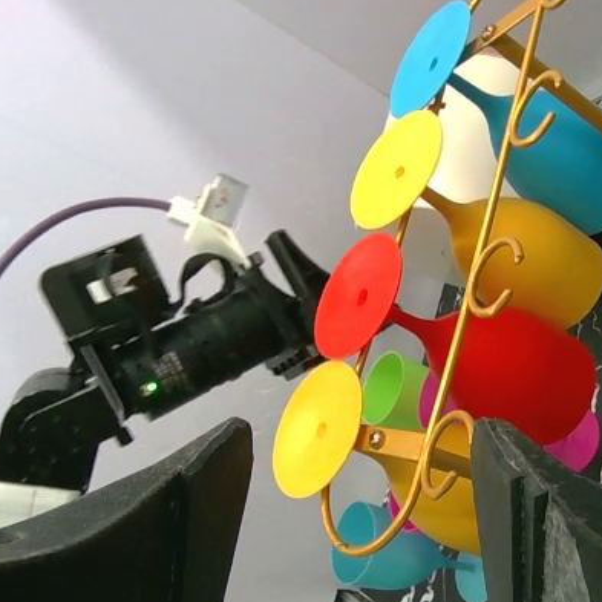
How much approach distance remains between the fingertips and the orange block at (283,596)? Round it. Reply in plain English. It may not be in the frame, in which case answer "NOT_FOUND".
NOT_FOUND
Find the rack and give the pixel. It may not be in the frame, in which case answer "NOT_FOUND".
(415,444)
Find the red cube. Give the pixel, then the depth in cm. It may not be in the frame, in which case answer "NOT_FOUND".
NOT_FOUND
